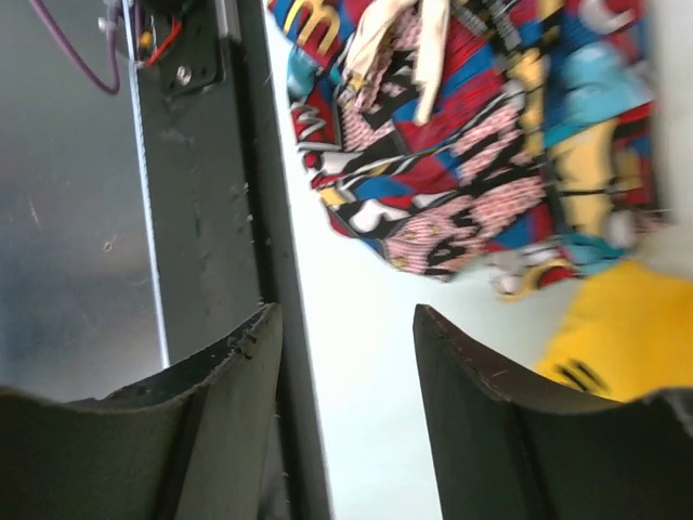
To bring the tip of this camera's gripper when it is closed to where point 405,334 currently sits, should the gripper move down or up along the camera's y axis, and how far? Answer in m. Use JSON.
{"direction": "down", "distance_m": 0.042}

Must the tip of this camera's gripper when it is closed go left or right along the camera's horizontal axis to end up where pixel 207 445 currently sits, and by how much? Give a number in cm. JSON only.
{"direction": "left", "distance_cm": 2.3}

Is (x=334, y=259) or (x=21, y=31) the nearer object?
(x=334, y=259)

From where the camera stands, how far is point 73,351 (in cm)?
48.1

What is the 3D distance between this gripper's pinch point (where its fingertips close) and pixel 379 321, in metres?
0.20

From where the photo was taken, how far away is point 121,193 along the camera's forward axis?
1.468 ft

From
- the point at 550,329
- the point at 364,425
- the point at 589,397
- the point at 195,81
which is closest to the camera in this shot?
the point at 589,397

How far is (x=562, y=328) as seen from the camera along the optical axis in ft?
0.89

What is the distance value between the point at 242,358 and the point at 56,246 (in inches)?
20.04

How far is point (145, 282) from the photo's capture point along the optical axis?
434 millimetres

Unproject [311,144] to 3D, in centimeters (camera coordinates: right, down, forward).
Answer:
(-3.0, -8.4, 31.6)

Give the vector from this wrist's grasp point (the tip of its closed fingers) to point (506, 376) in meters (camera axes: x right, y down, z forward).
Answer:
(0.032, 0.006, -0.067)

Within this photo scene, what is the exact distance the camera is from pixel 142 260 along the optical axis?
0.44 meters

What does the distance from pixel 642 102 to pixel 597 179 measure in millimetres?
46

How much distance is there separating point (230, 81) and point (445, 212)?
0.814 ft

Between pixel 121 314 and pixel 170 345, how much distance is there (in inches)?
2.94

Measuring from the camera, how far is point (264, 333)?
4.57 inches

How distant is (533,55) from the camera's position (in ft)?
0.85

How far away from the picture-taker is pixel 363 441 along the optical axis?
34.7cm

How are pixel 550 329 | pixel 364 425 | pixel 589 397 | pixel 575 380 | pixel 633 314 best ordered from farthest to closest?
pixel 364 425
pixel 550 329
pixel 575 380
pixel 633 314
pixel 589 397

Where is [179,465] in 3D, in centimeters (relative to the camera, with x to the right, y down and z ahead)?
(-2.5, 3.0, 6.0)

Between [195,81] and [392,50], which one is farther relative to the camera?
[195,81]

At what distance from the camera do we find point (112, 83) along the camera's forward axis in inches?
17.86

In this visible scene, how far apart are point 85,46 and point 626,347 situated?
22.91 inches

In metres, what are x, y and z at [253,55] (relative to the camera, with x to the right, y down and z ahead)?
(-0.090, -0.188, 0.394)

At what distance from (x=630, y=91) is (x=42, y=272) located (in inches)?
23.56
